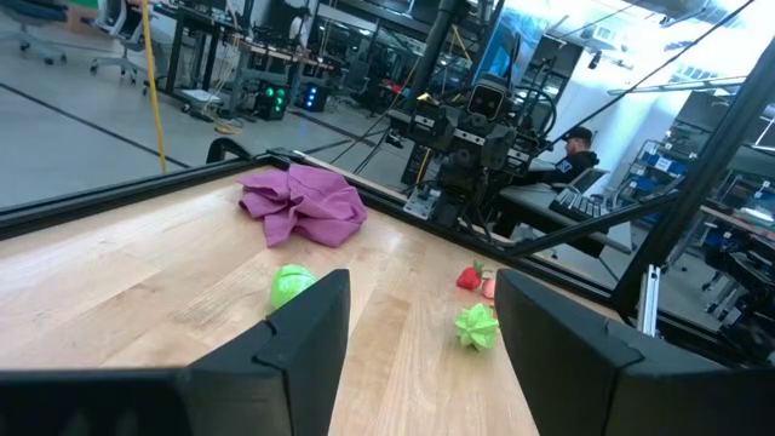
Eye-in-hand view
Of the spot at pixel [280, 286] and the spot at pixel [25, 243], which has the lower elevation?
The spot at pixel [25, 243].
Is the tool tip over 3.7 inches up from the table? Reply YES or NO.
YES.
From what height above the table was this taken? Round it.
9 inches.
